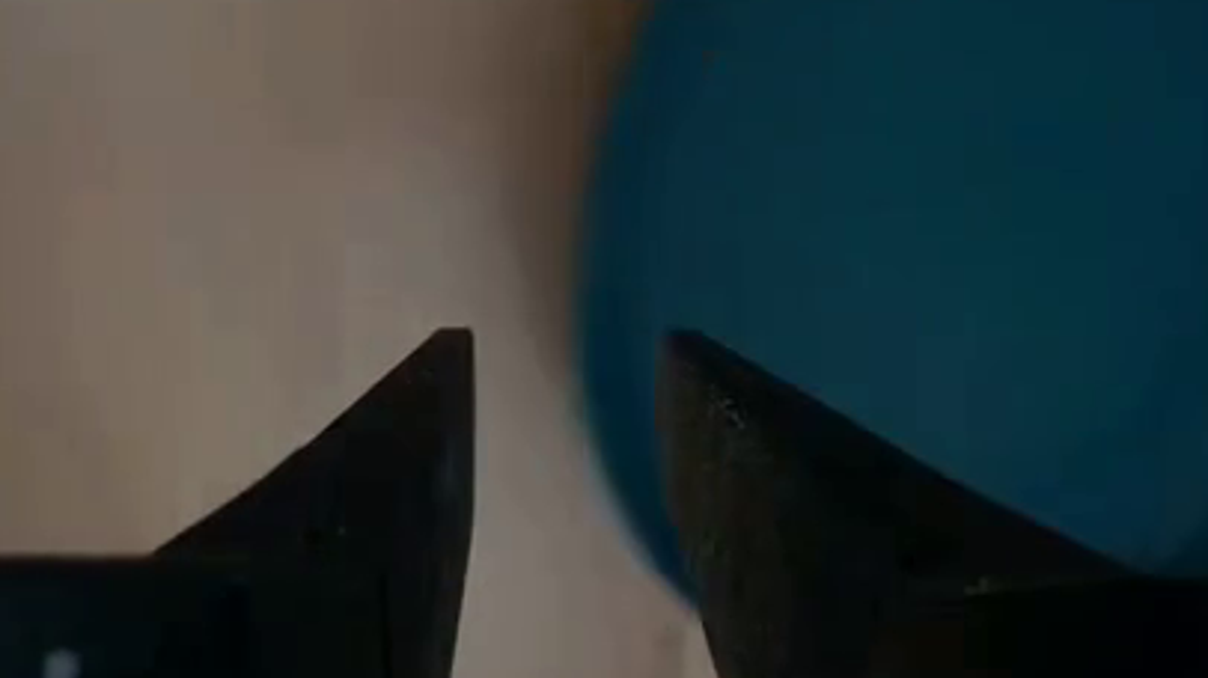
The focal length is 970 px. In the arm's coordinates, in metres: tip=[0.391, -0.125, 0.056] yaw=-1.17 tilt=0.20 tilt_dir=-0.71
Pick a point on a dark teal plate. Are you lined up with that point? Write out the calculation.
Dark teal plate: pixel (1019, 173)
Where the gripper would land: (494, 240)
Gap right in the image ≈ 0.099 m
Gap up in the image ≈ 0.007 m
Image right, in the arm's axes = (cos(yaw), sin(yaw)) = (cos(-1.17), sin(-1.17)) = (0.390, -0.921)
Image up, in the arm's axes = (-sin(yaw), cos(yaw)) = (0.921, 0.390)
Move = gap right × image right + gap up × image up = 0.099 × (0.390, -0.921) + 0.007 × (0.921, 0.390) = (0.045, -0.088) m
Goal = tip + move = (0.391, -0.125) + (0.045, -0.088) = (0.436, -0.213) m
Distance to move = √(0.045² + (-0.088)²) = 0.099 m
Lined up (within 0.02 m)? 0.099 ≥ 0.02, so no
